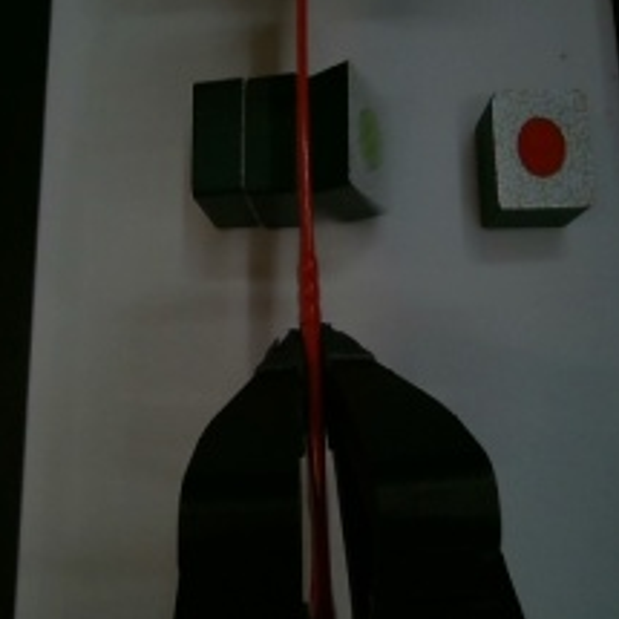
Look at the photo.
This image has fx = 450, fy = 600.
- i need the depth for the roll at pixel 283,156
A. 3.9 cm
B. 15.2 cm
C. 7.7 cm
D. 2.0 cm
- B. 15.2 cm
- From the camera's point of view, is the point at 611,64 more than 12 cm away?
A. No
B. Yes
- B. Yes
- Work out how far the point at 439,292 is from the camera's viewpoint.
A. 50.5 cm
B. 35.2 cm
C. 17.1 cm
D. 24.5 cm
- C. 17.1 cm
